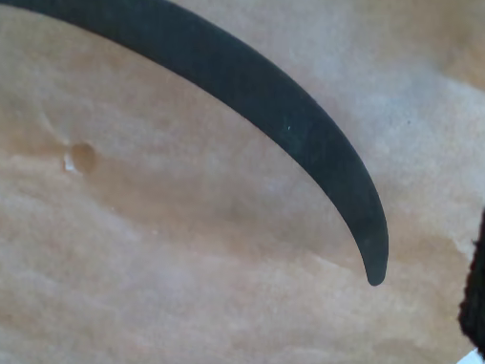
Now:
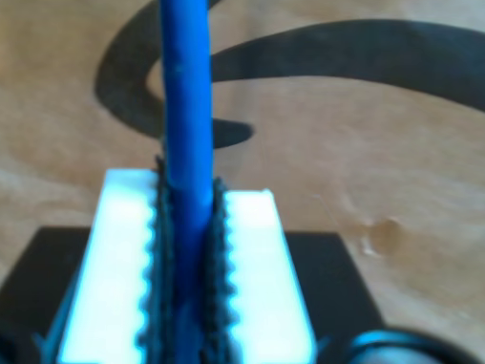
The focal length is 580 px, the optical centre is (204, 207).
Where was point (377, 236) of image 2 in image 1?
[77, 156]
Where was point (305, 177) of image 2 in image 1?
[5, 95]
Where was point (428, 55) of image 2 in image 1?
[103, 2]
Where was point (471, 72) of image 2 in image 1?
[142, 23]
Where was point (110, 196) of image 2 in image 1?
out of view
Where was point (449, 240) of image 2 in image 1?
[137, 167]
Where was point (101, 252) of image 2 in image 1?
out of view
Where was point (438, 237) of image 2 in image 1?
[128, 163]
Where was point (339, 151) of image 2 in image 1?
[34, 76]
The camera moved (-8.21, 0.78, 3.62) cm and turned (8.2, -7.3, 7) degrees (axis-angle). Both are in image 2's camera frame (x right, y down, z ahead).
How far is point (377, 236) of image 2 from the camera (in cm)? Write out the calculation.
In image 1: (77, 156)
Lens distortion: small
Without the rotation = (77, 156) rotated by (-8.2, 7.3, -7) degrees = (153, 250)
Parallax in x = 153 - 377 = -224 px
Pixels from centre = 153 - 204 = -51 px
Depth = (focal length * move right - pixels from centre * move ahead) / parallax = (580 * (-8.21) - (-51) * 3.62) / (-224) = (-4761.8 - (-184.62)) / (-224) = -4577.18 / (-224) = 20.4 cm
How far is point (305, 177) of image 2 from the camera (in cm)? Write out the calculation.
In image 1: (5, 95)
Lens distortion: small
Without the rotation = (5, 95) rotated by (-8.2, 7.3, -7) degrees = (80, 201)
Parallax in x = 80 - 305 = -225 px
Pixels from centre = 80 - 204 = -124 px
Depth = (focal length * move right - pixels from centre * move ahead) / parallax = (580 * (-8.21) - (-124) * 3.62) / (-225) = (-4761.8 - (-448.88)) / (-225) = -4312.92 / (-225) = 19.2 cm
